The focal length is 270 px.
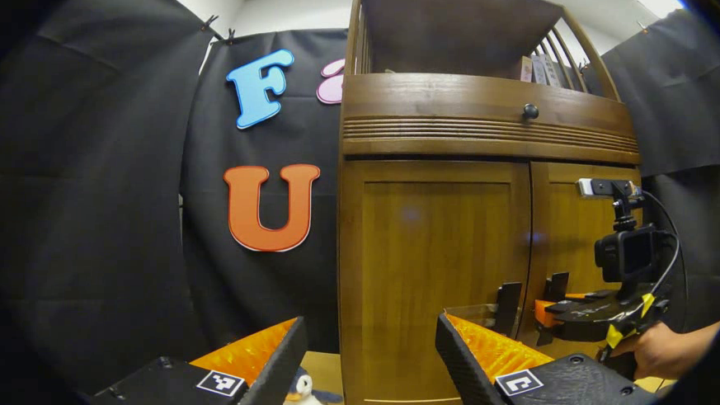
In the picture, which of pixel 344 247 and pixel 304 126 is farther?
pixel 304 126

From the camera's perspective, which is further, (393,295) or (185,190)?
(185,190)

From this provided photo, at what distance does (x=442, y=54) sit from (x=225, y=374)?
932 mm

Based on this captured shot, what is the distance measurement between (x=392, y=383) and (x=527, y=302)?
25.2 cm

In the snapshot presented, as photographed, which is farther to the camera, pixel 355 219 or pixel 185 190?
pixel 185 190

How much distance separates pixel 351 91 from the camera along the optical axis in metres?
0.341

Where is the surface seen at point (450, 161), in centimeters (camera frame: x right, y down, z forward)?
(11.5, -6.0, 31.8)

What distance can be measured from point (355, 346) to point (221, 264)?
21.58 inches

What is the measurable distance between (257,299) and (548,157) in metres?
0.823

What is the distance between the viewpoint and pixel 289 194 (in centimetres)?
73.5

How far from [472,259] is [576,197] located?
19.7 centimetres

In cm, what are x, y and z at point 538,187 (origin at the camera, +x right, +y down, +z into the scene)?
(24.8, -2.4, 30.6)

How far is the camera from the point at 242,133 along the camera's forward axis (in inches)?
29.39

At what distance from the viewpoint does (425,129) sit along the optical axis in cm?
32.1

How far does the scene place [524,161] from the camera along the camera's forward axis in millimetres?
309

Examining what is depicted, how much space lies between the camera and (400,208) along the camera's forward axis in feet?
1.065

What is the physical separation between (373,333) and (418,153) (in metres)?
0.282

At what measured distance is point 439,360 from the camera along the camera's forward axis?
313 millimetres

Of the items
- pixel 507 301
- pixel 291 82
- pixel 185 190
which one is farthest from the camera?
pixel 291 82

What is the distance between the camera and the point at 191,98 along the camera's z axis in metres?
0.649

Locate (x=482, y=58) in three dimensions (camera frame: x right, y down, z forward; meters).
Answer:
(0.390, -0.545, 0.679)

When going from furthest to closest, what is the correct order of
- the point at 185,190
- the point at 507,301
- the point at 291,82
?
the point at 291,82 > the point at 185,190 > the point at 507,301

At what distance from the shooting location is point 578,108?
0.294m
